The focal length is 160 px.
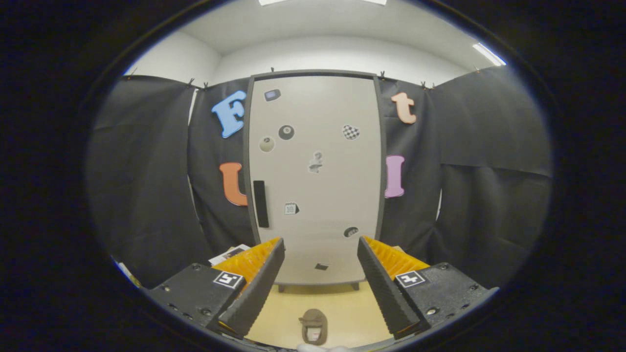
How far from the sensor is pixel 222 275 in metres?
0.064

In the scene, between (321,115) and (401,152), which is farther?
(401,152)

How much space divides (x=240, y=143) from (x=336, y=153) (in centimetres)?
75.0

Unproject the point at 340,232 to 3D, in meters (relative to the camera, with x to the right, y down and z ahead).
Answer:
(0.064, 0.168, 0.444)

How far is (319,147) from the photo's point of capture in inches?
15.79

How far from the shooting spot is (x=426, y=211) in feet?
3.353

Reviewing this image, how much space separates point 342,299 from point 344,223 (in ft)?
1.444

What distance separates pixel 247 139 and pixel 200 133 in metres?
0.831

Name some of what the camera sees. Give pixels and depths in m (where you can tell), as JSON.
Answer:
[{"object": "shoe cabinet", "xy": [315, 181], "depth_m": 0.415}, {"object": "black vertical handle", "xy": [260, 204], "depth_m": 0.414}, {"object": "brown slipper-like shoe", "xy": [314, 326]}]

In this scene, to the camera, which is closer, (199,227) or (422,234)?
(199,227)

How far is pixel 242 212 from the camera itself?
0.912 m

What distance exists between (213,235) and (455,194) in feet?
5.826

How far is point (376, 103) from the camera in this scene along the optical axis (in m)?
0.388

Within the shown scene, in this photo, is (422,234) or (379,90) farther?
(422,234)

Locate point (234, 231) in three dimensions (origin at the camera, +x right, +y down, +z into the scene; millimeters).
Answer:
(-553, 375, 920)

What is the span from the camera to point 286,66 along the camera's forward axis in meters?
0.872

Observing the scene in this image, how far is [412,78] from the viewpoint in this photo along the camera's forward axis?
88.6 centimetres

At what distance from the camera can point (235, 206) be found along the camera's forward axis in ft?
2.983
